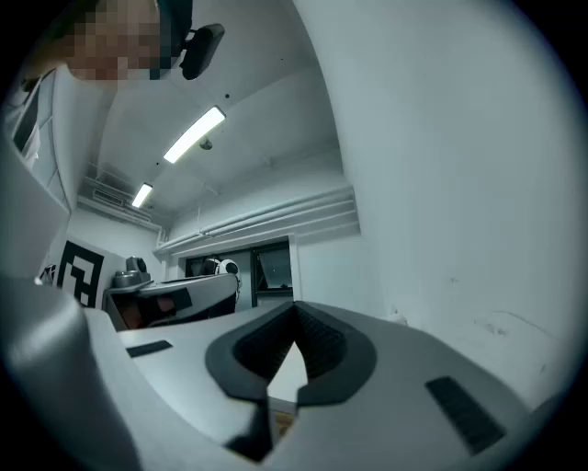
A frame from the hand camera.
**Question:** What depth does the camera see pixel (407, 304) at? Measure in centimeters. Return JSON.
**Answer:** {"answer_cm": 48.0}

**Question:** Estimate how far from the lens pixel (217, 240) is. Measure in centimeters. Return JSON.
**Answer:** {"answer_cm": 245.9}

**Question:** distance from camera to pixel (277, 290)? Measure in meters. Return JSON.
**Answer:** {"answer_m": 2.060}

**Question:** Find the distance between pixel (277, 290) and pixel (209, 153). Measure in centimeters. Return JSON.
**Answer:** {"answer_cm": 259.5}

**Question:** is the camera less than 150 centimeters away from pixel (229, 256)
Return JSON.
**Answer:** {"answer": false}

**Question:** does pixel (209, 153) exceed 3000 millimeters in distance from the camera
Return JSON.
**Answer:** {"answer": false}

